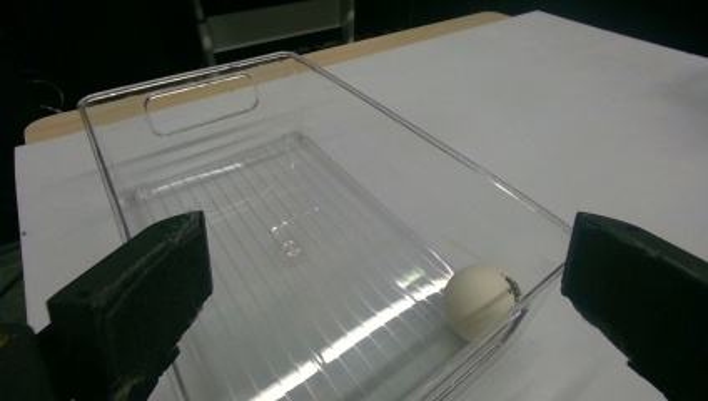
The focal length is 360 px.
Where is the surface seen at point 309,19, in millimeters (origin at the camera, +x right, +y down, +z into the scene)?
(-228, -930, 1851)

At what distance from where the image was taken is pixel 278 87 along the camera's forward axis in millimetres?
314

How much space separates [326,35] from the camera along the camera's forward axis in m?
2.21

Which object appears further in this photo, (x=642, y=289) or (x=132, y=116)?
(x=132, y=116)

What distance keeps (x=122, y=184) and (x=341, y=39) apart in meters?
2.14

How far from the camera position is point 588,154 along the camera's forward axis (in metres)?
0.34

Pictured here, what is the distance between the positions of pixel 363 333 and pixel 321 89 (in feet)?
0.66

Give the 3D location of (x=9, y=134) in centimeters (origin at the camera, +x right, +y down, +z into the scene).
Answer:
(-92.6, -17.8, 96.7)

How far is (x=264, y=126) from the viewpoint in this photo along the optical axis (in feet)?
1.18

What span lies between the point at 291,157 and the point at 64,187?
0.18 metres

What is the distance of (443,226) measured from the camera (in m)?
0.27

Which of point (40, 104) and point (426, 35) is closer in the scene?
point (426, 35)

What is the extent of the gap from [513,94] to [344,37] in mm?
1756

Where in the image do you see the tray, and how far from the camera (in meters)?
(276, 226), 0.260 meters

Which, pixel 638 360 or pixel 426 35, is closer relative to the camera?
pixel 638 360

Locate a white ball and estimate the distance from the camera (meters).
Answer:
(480, 301), 0.174 meters

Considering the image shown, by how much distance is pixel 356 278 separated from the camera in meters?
0.23

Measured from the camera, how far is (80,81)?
4.159 ft

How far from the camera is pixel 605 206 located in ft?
0.95
